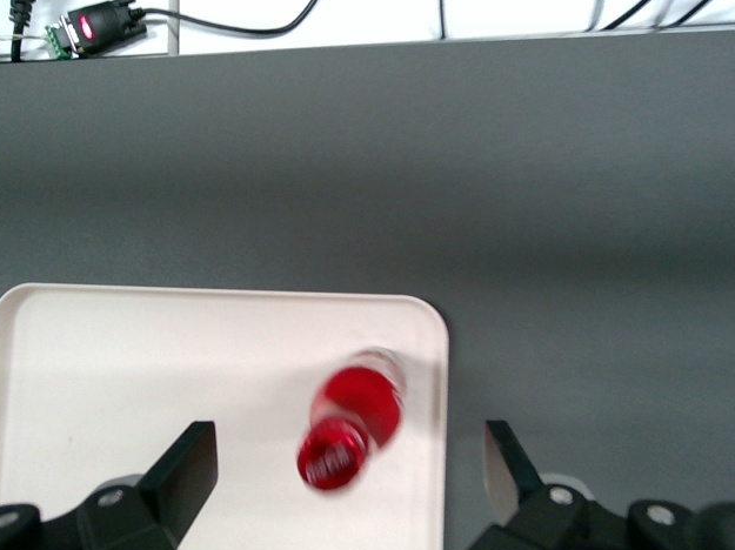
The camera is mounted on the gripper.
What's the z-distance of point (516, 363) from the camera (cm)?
About 35.0 cm from the camera.
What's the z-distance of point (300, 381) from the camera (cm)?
About 36.1 cm from the camera.
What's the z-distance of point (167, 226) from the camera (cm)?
About 37.7 cm from the camera.
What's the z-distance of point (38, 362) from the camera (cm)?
About 37.8 cm from the camera.
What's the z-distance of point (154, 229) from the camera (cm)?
About 37.7 cm from the camera.
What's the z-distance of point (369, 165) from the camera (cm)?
About 36.8 cm from the camera.
